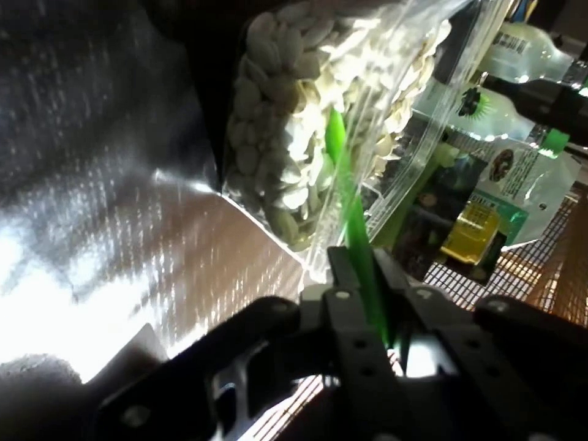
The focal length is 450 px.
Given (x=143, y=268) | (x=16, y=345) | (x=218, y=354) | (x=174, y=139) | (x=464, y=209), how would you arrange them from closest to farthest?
(x=218, y=354) → (x=16, y=345) → (x=174, y=139) → (x=143, y=268) → (x=464, y=209)

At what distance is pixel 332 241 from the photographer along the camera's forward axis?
0.18 m

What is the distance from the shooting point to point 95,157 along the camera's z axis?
5.44 inches

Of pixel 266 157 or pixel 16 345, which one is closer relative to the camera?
pixel 16 345

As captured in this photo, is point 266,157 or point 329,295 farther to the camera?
point 266,157

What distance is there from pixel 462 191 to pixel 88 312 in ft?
1.20

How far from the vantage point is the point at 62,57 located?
0.366 feet

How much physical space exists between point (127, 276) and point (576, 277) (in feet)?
6.50

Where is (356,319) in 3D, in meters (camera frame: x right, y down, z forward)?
(0.016, 0.025, 0.113)

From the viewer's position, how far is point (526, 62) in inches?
15.78

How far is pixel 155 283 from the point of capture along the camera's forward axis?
0.21 meters

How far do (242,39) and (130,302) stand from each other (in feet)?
0.40

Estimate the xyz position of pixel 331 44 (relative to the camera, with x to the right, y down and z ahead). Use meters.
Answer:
(0.013, -0.061, 0.156)

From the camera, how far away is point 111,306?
18.4 cm

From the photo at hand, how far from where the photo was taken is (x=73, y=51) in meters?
0.11

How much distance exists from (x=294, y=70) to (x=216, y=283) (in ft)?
0.51

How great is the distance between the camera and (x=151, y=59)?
0.14 m

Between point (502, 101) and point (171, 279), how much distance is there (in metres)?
0.39

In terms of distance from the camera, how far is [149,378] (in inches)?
3.65

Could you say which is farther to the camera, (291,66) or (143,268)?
(143,268)

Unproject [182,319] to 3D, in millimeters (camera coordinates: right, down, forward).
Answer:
(-64, 57, 255)

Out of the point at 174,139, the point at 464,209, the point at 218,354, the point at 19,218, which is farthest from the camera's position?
the point at 464,209

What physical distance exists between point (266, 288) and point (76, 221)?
9.43 inches
